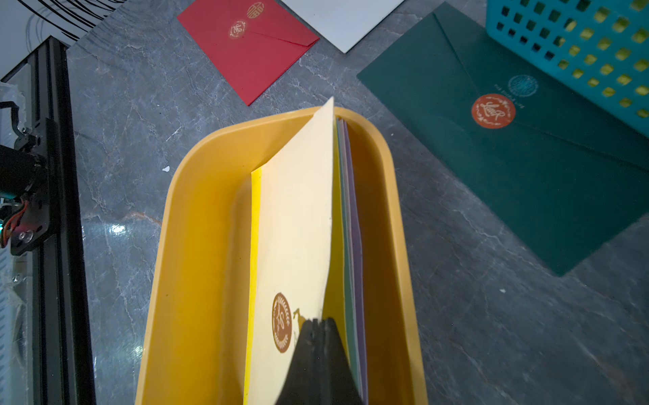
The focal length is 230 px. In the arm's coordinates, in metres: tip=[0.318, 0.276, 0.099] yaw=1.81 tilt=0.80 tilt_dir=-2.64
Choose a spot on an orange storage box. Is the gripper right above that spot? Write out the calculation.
Orange storage box: pixel (192, 367)
Spot straight below the gripper: (349, 306)
Offset right in the image ~ -0.110 m
Offset up in the image ~ -0.039 m
Image right, in the arm's axes = (cos(yaw), sin(yaw)) = (cos(1.81), sin(1.81)) = (-0.237, 0.972)
Image up, in the arm's axes = (-sin(yaw), cos(yaw)) = (-0.972, -0.237)
Move = offset right * image right + offset up * image up = -0.110 * (-0.237, 0.972) + (-0.039) * (-0.972, -0.237) = (0.064, -0.098) m
New position = tip + move = (0.318, 0.276) + (0.064, -0.098) = (0.382, 0.178) m
Length of the move = sqrt(0.064**2 + (-0.098)**2) = 0.117 m
Lined up (within 0.02 m)? 0.117 >= 0.02, so no
